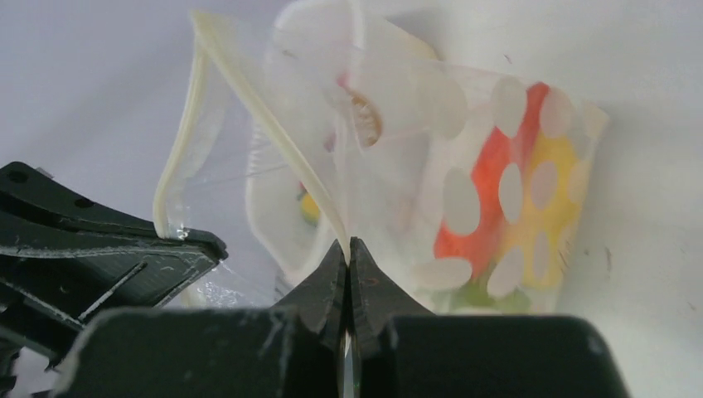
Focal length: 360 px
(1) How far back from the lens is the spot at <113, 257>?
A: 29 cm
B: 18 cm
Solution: B
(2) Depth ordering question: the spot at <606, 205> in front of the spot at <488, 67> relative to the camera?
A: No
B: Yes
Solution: B
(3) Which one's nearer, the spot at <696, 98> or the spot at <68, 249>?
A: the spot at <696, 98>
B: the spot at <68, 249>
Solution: B
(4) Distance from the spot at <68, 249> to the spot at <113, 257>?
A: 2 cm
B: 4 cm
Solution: A
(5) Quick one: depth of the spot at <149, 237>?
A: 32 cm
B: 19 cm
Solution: B
